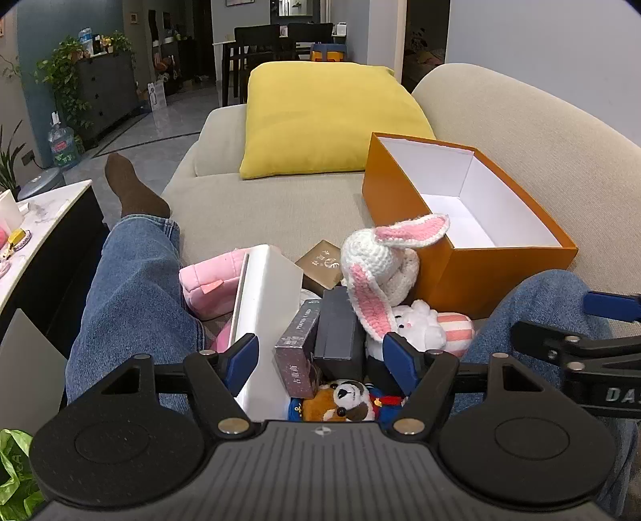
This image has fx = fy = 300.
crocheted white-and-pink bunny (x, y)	x=381, y=261
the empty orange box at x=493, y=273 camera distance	26.3 cm
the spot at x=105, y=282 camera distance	25.7 cm
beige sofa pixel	x=281, y=209
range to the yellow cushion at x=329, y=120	53.6 cm
